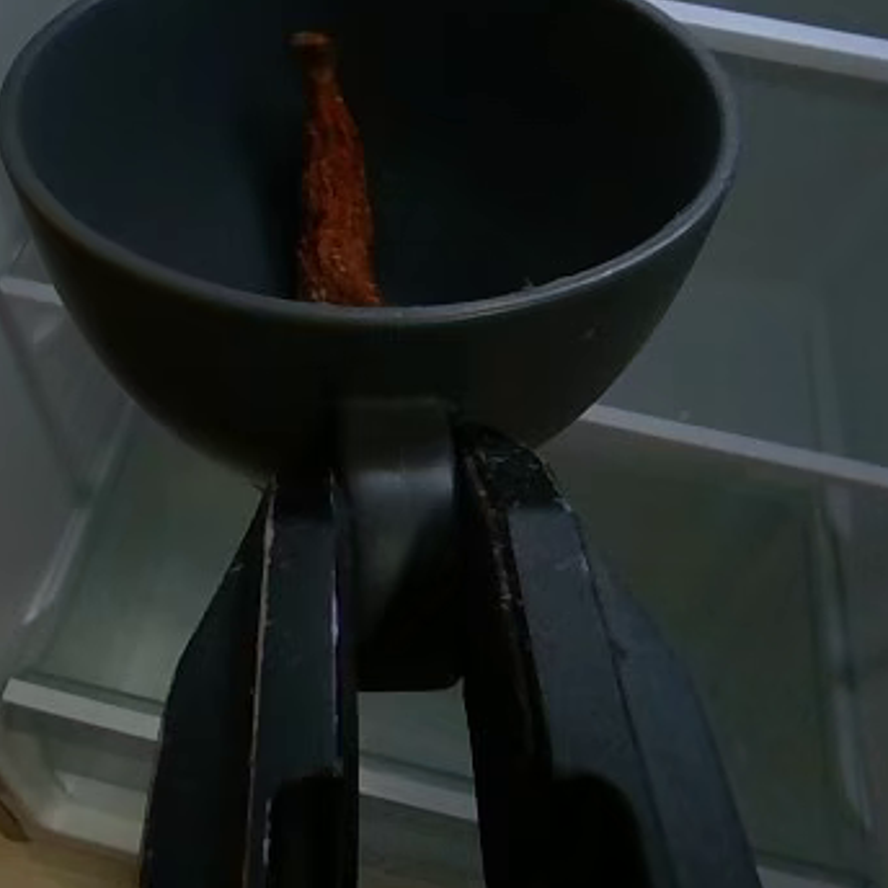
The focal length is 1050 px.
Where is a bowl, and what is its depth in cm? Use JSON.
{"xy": [365, 189], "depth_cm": 17.1}
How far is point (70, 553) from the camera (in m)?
0.649
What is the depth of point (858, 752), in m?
0.533
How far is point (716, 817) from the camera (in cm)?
6.5
